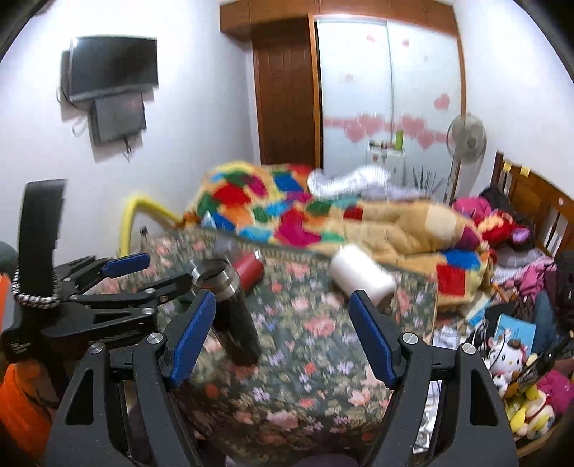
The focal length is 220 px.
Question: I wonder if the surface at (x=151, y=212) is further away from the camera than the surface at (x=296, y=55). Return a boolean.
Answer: False

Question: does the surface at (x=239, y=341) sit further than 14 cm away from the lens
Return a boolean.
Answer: True

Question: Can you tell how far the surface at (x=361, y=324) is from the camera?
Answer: Approximately 9.3 cm.

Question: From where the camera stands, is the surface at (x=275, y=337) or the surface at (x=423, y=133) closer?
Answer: That's the surface at (x=275, y=337).

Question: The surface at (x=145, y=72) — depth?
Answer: The camera is 98.4 cm from the surface at (x=145, y=72).

